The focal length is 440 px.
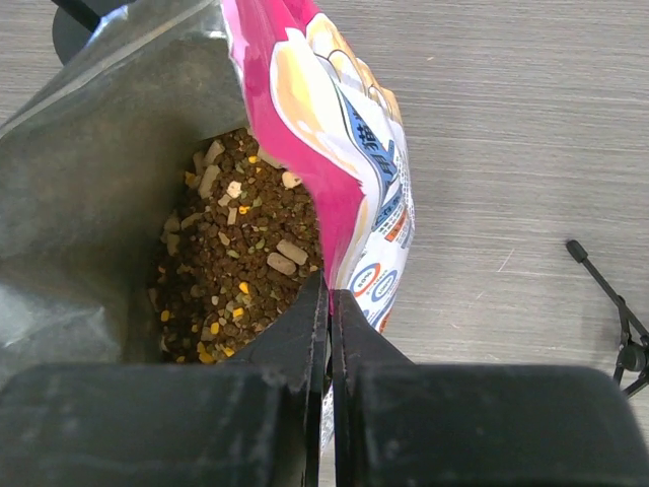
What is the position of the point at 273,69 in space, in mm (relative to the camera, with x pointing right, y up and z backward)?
(-15, 50, -127)

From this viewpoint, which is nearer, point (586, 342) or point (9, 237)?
point (9, 237)

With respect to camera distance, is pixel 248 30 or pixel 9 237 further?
pixel 9 237

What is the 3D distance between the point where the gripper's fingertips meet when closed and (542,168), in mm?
362

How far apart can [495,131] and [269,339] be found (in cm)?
40.3

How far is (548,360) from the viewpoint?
0.423 m

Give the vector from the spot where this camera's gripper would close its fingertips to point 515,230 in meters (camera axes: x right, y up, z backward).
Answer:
(0.187, 0.030, -0.278)

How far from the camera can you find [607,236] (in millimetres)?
420

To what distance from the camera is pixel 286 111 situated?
5.10 inches

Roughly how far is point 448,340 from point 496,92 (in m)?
0.252

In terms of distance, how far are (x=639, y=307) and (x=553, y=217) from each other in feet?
0.401

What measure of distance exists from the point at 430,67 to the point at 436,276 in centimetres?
21.0

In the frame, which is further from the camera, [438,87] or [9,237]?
[438,87]

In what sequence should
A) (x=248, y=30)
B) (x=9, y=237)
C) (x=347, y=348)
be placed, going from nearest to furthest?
(x=347, y=348)
(x=248, y=30)
(x=9, y=237)

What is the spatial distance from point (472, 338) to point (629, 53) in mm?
324

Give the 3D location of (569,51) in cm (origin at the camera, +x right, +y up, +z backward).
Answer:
(24.5, 19.2, -42.7)

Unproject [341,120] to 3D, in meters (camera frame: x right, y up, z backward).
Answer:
(0.005, 0.039, -0.137)

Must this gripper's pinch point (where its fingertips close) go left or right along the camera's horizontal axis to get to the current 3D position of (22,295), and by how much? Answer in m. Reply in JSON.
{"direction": "left", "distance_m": 0.108}

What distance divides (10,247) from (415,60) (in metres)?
0.393

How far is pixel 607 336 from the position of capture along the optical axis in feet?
1.373

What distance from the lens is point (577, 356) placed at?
1.379ft

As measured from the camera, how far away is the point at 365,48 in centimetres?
44.0

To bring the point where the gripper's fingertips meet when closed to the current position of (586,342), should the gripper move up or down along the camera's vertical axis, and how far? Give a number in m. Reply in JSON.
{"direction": "down", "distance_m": 0.080}

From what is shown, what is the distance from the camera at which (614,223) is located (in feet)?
1.378

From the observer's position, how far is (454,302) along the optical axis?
43.0 cm

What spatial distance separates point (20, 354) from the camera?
15.3 centimetres

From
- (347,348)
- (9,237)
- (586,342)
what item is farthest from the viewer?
(586,342)
